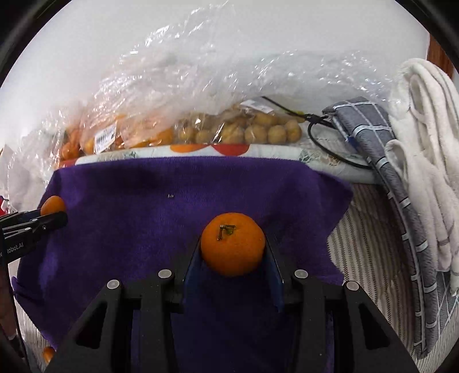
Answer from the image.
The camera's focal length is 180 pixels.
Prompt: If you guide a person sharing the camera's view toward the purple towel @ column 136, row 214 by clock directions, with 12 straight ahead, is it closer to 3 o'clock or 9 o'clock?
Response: 9 o'clock

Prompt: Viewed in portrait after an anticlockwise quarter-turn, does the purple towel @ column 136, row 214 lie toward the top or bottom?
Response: bottom

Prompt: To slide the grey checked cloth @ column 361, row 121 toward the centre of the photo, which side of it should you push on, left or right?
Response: right

